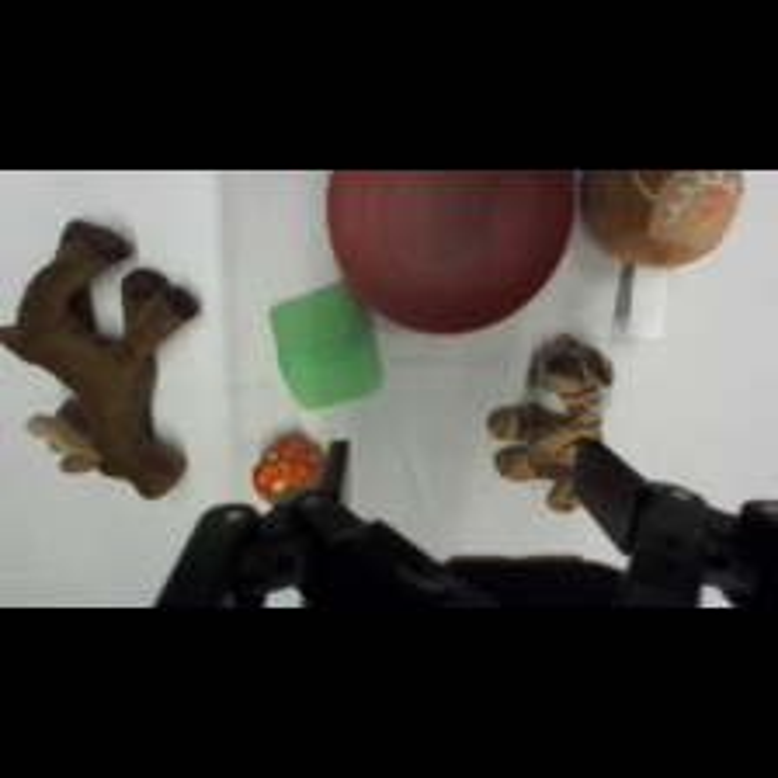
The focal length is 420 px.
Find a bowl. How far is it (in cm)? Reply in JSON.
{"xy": [453, 244], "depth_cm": 35.0}
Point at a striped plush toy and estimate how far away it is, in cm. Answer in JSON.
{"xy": [553, 418], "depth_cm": 35.7}
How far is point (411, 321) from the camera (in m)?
0.323
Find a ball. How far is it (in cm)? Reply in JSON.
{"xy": [290, 463], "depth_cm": 36.1}
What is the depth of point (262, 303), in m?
0.365
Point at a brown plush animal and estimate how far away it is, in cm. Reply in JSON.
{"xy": [102, 380], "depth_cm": 33.4}
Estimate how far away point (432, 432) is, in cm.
40.3
